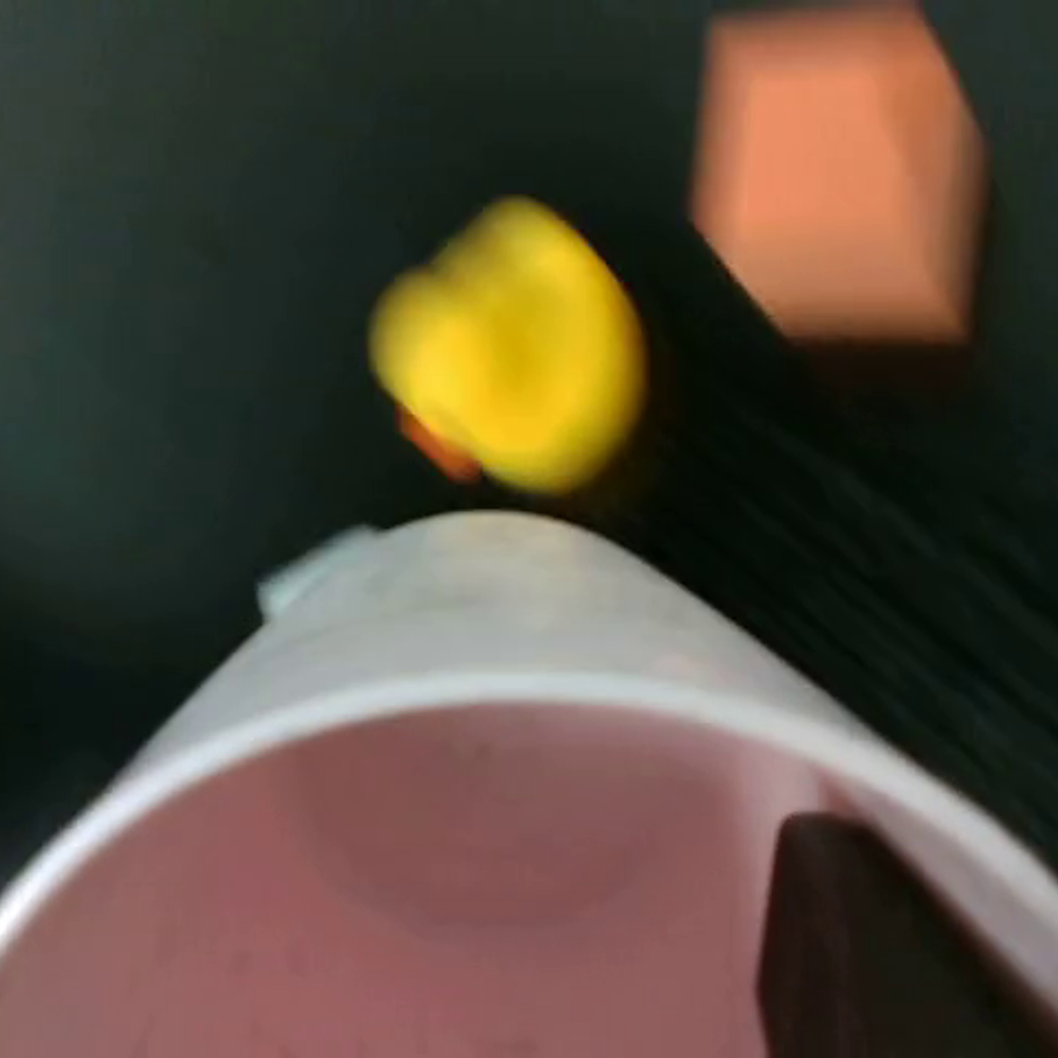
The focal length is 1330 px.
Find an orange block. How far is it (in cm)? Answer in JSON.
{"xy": [840, 164], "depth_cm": 29.1}
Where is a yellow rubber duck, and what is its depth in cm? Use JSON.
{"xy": [508, 342], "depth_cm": 32.3}
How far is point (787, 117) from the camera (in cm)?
30.0
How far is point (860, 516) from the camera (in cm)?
29.7
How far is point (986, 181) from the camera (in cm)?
29.7
